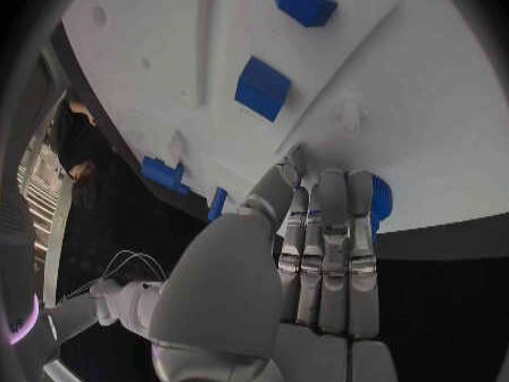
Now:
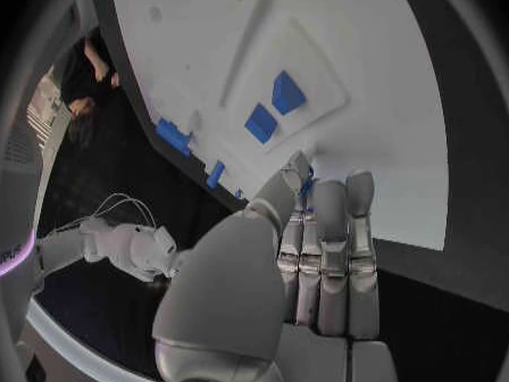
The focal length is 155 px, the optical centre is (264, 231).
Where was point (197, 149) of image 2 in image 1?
[194, 184]
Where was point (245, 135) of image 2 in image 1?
[243, 136]
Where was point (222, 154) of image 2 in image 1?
[222, 179]
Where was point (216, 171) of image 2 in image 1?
[217, 200]
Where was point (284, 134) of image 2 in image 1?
[301, 103]
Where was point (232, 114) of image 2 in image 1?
[218, 110]
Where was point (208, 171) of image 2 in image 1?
[209, 203]
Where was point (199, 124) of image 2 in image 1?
[186, 149]
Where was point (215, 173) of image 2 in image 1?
[216, 202]
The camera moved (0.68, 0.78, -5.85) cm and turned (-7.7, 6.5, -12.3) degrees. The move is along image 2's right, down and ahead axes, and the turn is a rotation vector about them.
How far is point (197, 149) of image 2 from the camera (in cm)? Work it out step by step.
In image 1: (194, 184)
Lens distortion: too large to triangulate
Depth by eye ~ 28.6 cm
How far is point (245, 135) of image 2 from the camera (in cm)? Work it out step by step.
In image 1: (243, 136)
Lens distortion: too large to triangulate
Depth by eye ~ 16.3 cm
